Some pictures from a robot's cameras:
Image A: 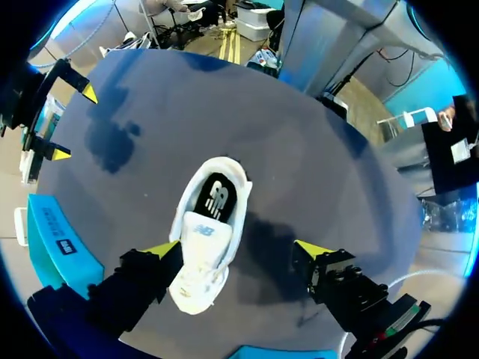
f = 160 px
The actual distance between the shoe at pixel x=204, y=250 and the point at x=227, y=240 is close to 3 cm.
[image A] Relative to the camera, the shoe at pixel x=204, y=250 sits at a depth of 19 cm.
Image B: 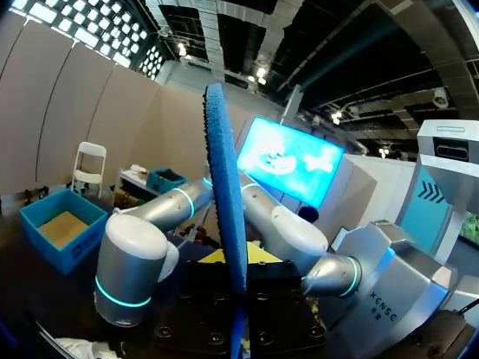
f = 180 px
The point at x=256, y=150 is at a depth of 198 cm.
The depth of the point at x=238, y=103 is 769 cm.
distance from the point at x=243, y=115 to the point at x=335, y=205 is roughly 174 cm
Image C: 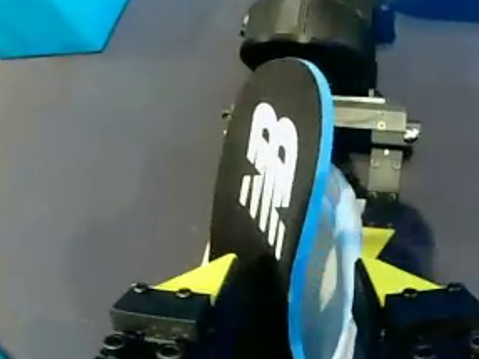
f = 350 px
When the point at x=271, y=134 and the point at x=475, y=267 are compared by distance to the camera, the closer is the point at x=271, y=134.
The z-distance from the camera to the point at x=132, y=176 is 33 cm.
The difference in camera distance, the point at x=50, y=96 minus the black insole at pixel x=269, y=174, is 28 cm.
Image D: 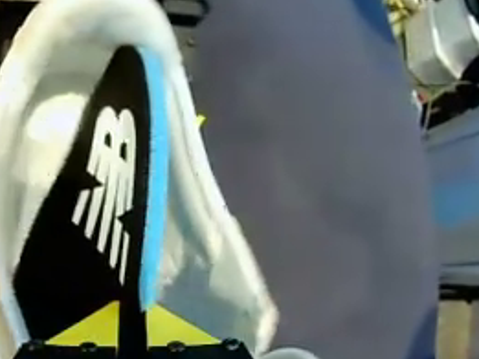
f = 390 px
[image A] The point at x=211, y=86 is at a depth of 33 cm.
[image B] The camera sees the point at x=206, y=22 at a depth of 382 cm.
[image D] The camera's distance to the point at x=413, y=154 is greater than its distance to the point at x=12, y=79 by 27 cm.
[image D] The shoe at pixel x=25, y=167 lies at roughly 12 cm from the camera.
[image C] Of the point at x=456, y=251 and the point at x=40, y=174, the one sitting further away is the point at x=40, y=174.
